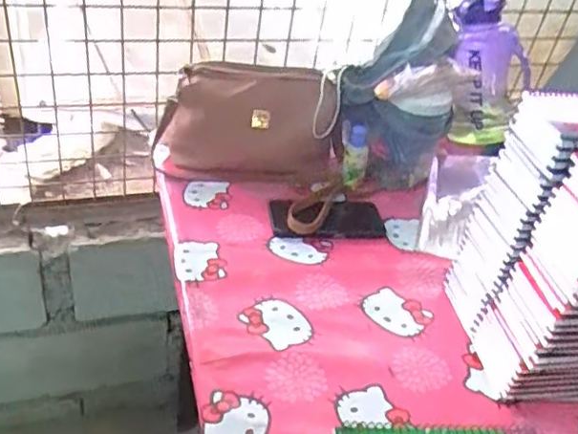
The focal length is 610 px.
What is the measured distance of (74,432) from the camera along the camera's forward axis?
1.32 metres

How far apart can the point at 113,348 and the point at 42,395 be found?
0.652ft

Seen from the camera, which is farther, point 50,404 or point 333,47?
point 50,404

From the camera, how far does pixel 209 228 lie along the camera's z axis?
2.720 feet

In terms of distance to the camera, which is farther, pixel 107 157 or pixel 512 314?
pixel 107 157

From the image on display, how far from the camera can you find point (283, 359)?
2.248 ft

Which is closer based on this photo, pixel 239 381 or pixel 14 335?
pixel 239 381

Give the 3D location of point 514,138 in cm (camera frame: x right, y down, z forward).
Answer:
(24.4, -8.5, 67.3)

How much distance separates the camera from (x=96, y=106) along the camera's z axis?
100.8 centimetres

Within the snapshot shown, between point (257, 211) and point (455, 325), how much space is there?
1.035ft

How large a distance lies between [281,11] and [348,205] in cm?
35.5

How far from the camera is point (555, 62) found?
122.5cm

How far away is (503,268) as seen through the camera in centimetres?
69.9

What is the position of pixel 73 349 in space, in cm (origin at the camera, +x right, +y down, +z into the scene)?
(-43.3, 26.6, 119.5)

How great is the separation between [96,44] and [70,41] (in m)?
0.04

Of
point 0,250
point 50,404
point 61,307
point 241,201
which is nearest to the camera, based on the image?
point 241,201

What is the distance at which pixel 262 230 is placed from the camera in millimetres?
856

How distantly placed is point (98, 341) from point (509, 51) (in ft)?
3.09

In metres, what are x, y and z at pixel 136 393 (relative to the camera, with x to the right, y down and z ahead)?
(-0.349, 0.402, 1.368)

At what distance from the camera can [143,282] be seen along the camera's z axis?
1.16 m

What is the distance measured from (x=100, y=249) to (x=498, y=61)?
0.78m

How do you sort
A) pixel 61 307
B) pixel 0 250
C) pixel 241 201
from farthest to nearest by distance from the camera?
pixel 61 307, pixel 0 250, pixel 241 201

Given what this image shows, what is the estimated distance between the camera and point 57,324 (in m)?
1.14
